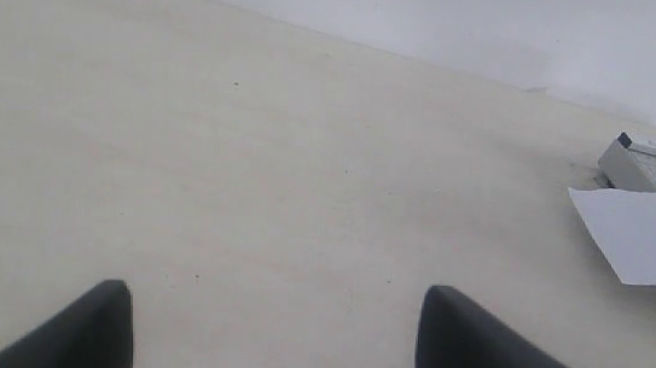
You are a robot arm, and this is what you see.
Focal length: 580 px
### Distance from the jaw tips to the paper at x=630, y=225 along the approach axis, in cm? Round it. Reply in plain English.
32 centimetres.

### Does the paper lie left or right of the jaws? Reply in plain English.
Right.

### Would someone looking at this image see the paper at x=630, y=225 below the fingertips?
No.

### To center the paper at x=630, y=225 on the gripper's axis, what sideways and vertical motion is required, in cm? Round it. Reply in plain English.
It's 29 centimetres right and 12 centimetres down.

